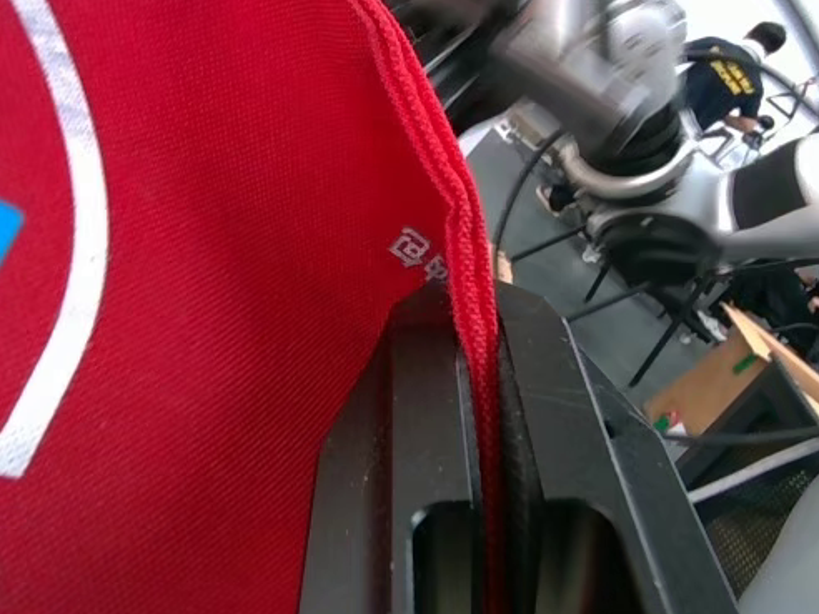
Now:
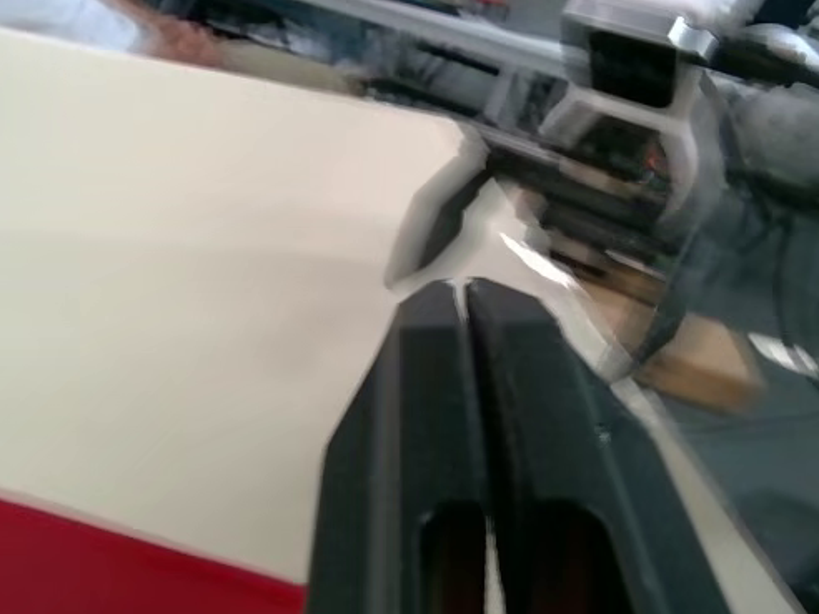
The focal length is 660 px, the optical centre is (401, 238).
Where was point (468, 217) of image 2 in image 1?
hidden
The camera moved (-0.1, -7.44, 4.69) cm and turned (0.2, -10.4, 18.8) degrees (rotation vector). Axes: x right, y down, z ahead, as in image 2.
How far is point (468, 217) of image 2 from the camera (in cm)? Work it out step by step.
In image 1: hidden, so can't triangulate
Estimated depth ~ 26.3 cm
